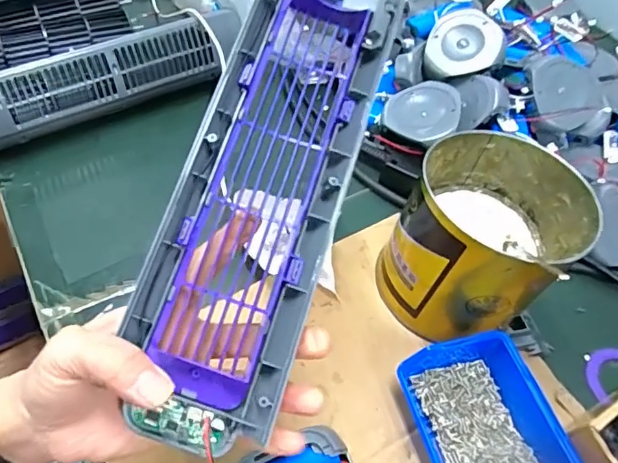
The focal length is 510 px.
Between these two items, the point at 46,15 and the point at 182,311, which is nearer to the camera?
the point at 182,311

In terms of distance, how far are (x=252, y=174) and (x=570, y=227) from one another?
0.257 metres

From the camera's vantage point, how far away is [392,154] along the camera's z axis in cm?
52.0

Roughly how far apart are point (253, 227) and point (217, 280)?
0.036m

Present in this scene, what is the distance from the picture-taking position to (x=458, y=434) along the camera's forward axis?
37.6 centimetres

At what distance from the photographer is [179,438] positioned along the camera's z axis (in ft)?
0.809

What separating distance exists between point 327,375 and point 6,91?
1.254 ft

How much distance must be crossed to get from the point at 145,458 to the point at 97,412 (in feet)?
0.396

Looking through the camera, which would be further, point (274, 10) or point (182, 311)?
point (274, 10)

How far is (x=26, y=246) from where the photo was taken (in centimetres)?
42.2

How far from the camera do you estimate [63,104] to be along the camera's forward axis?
1.560 ft

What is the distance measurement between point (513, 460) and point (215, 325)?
23.9cm

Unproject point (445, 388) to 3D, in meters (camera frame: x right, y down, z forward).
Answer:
(0.099, 0.116, 0.393)

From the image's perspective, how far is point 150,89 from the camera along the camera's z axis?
1.710ft

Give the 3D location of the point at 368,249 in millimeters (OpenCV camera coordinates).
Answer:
(52, 16, 476)

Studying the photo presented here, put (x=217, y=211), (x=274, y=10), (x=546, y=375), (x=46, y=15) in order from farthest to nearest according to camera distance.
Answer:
(x=46, y=15) → (x=546, y=375) → (x=274, y=10) → (x=217, y=211)

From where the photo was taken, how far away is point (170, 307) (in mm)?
256

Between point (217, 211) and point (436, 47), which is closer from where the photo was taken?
point (217, 211)

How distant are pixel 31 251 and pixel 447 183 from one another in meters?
0.364

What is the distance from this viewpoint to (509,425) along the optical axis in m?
0.387

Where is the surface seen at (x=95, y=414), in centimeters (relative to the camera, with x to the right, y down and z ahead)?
(-10.6, 9.0, 24.1)

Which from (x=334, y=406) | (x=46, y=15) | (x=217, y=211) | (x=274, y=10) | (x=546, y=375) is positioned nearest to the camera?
(x=217, y=211)

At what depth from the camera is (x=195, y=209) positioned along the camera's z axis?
266 mm
